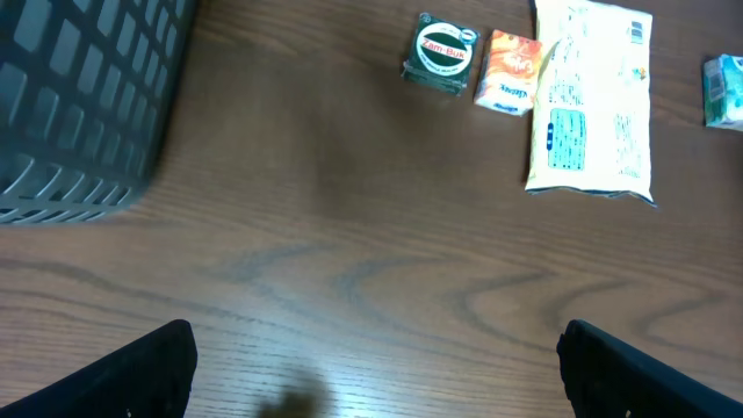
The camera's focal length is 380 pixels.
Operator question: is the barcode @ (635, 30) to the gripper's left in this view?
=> No.
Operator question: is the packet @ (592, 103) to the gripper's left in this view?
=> No.
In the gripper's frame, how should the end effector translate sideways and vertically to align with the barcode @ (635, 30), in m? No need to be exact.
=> Right 0.26 m, up 0.07 m.
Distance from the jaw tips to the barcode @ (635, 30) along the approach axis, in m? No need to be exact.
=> About 0.35 m.
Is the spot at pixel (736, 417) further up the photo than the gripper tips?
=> No.
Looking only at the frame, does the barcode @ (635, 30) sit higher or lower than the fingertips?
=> Higher.
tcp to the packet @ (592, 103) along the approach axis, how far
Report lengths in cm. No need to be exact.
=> About 30 cm.
